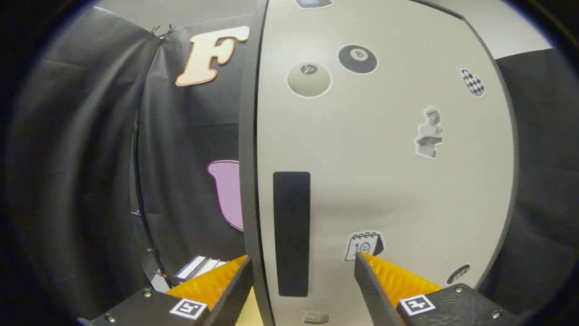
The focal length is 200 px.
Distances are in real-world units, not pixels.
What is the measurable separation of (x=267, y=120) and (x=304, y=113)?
0.036 metres

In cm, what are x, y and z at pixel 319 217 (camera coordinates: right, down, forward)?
(2.9, 6.1, 19.1)

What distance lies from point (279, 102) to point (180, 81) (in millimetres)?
717

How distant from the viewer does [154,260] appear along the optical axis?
0.645 metres

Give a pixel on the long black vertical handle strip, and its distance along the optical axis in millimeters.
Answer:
(291, 233), 193 millimeters

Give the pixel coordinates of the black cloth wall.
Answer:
(91, 164)

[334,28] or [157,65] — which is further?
[157,65]

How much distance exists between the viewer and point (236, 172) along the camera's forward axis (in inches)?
25.72

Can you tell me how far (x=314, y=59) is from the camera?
0.625 feet

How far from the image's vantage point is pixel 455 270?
0.177 metres

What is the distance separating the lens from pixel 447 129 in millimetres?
177

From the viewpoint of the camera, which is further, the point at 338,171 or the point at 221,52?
the point at 221,52

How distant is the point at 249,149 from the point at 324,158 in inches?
2.90

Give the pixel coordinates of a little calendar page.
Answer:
(364, 245)

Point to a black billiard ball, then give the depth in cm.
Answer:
(358, 58), 18.6 cm

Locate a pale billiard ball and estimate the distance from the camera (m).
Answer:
[309, 80], 0.191 m

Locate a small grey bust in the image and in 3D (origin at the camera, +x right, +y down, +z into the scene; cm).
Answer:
(429, 133), at (14.9, -4.1, 18.0)

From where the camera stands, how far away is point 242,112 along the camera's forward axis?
0.198 m

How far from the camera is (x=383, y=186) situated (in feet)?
0.608

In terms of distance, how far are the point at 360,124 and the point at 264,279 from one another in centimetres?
22.0

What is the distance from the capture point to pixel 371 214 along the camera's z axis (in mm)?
187

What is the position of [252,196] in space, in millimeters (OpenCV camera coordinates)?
(-37, 37, 193)
